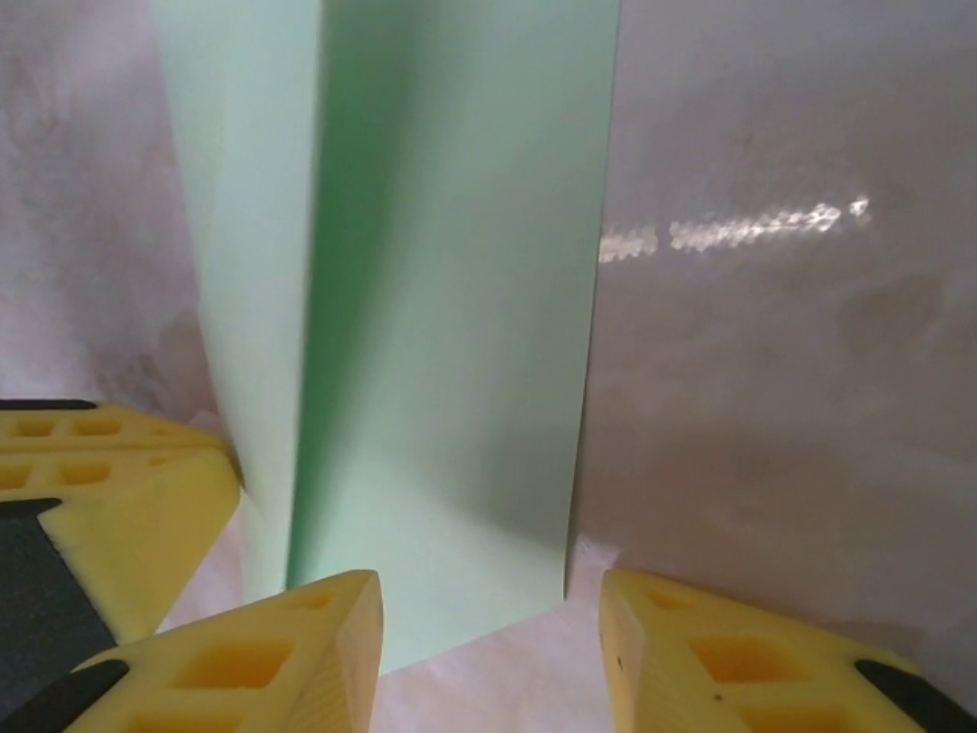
Describe the move, relative to the hand, that would put the fingertips at the paper at (469,106). Reply in plain English.
Using the gripper's own axes, the move from the fingertips to the paper at (469,106) is 0.3 cm left, 7.0 cm up and 2.3 cm forward.
